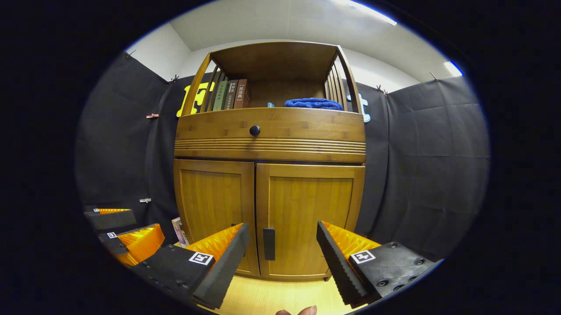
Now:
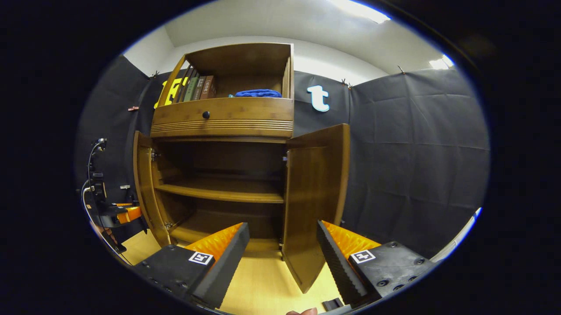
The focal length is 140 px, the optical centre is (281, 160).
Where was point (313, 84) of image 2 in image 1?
hidden
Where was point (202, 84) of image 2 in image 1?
[235, 89]
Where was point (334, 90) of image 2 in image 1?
[372, 98]
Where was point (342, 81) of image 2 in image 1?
[378, 88]
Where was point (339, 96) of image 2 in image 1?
[378, 104]
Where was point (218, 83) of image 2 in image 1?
[251, 89]
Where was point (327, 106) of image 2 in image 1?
[368, 116]
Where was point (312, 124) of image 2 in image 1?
hidden
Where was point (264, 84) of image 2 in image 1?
[306, 91]
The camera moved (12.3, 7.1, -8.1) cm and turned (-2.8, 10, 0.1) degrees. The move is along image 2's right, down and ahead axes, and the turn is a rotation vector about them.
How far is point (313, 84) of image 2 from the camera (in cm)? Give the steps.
Same point in image 1: hidden, so can't triangulate
Estimated depth ≈ 102.3 cm
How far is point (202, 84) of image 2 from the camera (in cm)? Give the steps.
Same point in image 1: (235, 89)
Lens distortion: too large to triangulate
Estimated depth ≈ 58.3 cm
